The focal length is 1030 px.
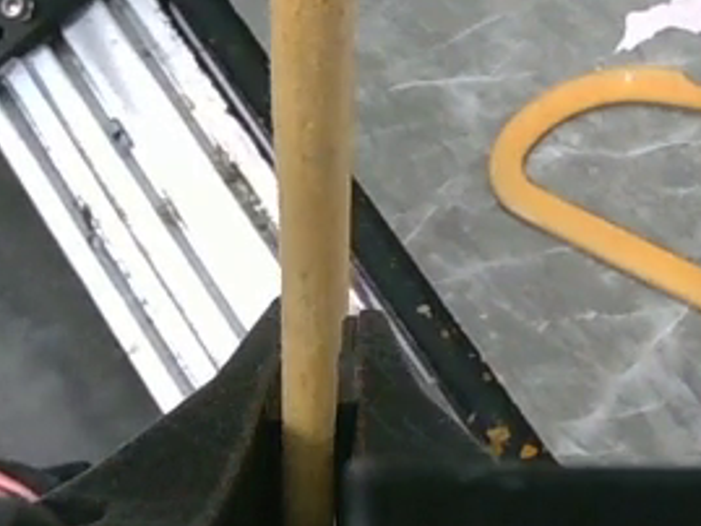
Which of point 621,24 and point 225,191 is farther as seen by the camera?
point 225,191

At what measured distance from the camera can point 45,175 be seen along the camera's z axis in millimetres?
412

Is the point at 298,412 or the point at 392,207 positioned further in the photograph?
the point at 392,207

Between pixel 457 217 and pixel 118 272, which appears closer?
pixel 457 217

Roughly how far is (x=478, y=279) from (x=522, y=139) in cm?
5.2

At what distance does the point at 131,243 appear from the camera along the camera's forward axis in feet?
1.318

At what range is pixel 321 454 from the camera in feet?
0.302

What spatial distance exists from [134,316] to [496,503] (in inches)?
14.75

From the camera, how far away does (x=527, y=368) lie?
14.14 inches

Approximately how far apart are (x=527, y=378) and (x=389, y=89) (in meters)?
0.116

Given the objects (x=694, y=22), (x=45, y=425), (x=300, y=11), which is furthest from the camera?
(x=45, y=425)

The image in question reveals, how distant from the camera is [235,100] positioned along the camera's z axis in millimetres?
398

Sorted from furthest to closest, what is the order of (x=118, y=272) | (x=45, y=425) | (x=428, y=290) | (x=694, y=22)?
(x=45, y=425) → (x=118, y=272) → (x=428, y=290) → (x=694, y=22)

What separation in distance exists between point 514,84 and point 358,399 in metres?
0.278

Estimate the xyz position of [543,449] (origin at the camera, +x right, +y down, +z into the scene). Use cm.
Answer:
(6.9, 6.6, 36.9)

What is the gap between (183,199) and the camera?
1.304 feet

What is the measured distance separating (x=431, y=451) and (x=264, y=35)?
320mm

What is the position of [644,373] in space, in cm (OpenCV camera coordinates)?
(10.0, 3.7, 34.8)

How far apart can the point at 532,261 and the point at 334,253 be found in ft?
0.909

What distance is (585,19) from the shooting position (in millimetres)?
357

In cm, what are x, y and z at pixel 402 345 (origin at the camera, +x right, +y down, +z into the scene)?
(2.0, 3.0, 38.5)

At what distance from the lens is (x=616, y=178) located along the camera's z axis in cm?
35.3

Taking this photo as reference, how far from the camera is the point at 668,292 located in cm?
34.5
